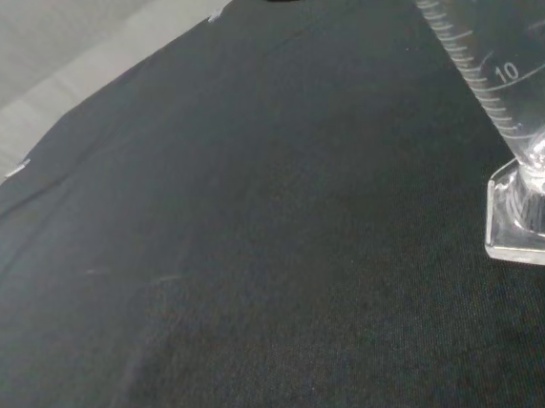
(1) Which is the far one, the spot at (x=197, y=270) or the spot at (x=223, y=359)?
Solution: the spot at (x=197, y=270)
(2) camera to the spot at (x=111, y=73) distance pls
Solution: 183.8 cm
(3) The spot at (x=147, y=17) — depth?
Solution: 168.5 cm
